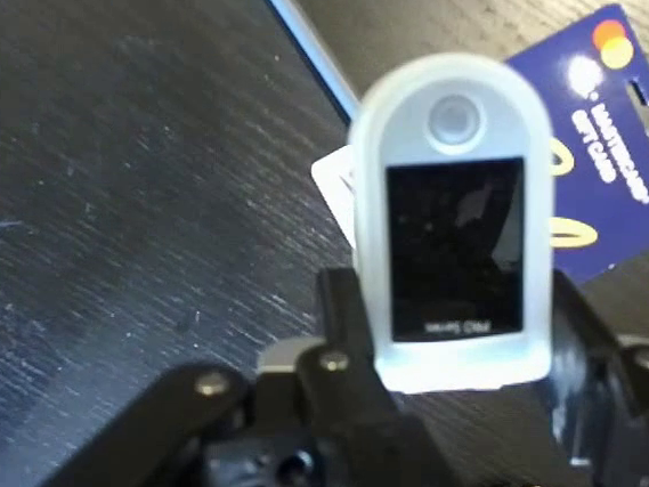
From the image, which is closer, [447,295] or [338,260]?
[447,295]

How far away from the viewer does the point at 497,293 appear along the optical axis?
158 mm

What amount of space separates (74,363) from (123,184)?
0.075 metres

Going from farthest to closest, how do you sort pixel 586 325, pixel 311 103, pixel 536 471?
pixel 536 471 → pixel 311 103 → pixel 586 325

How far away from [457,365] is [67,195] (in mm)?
212

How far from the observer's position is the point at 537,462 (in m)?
0.344

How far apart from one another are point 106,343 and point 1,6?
0.136 m

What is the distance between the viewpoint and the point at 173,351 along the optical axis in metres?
0.334

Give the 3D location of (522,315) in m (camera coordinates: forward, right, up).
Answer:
(0.159, 0.037, -0.014)

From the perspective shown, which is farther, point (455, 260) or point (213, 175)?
point (213, 175)

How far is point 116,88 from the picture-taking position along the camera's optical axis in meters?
0.320

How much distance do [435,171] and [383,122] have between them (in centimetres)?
1.3

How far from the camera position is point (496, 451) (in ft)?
1.125

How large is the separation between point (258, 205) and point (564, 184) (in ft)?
0.386

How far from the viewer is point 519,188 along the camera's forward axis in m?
0.153

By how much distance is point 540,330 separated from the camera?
0.526 ft

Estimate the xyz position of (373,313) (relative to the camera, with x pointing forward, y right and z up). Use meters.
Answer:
(0.157, 0.009, -0.013)

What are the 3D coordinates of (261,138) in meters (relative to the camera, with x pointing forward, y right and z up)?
(0.323, -0.024, 0.041)

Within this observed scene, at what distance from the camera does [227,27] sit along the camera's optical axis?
0.318 metres

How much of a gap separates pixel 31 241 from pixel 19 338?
0.131ft

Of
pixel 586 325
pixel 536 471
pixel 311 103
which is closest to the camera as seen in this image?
pixel 586 325

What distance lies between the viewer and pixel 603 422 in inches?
5.42
